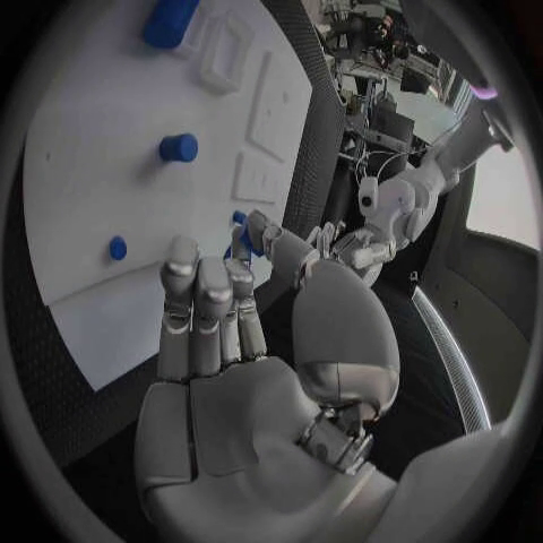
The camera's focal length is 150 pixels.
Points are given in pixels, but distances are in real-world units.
How far is point 298,192 away from point 342,164?
=> approximately 116.4 cm
Camera-to-point 342,164 range?
=> approximately 115.7 cm
Estimate the camera's range to point 298,192.
=> approximately 36.2 cm
Estimate, in the real 3D scene, the distance from point 201,153 to point 304,169.
=> approximately 29.1 cm
For this image, determine the depth of point 143,272.
=> approximately 12.2 cm
From this vantage point, how far off is point 201,153?
=> approximately 12.8 cm
I'm trying to tell which is farther from the camera, point 203,232 or point 275,196.
=> point 275,196
